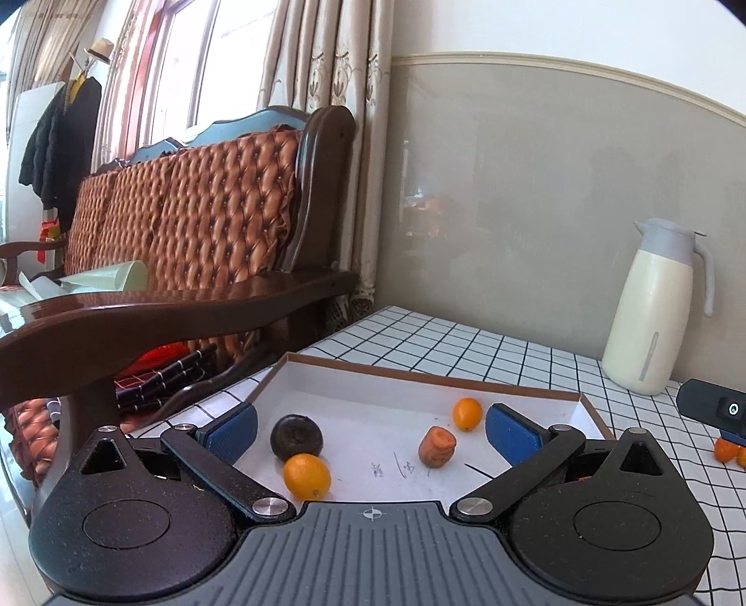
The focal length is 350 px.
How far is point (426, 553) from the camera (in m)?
0.049
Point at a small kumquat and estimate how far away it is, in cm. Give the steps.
Location: (467, 414)
Edge pixels: (459, 429), (474, 398)
Apparent size = √((474 - 459)² + (429 - 398)²) = 34 px
Physical size ≈ 3.3 cm
Distance from the camera = focal length × physical size / apparent size = 350 × 3.3 / 34 = 34.0 cm
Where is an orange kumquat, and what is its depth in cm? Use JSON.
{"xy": [307, 476], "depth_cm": 22.3}
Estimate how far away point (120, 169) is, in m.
1.015
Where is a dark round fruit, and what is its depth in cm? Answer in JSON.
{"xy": [296, 437], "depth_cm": 26.0}
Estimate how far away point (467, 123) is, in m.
0.581
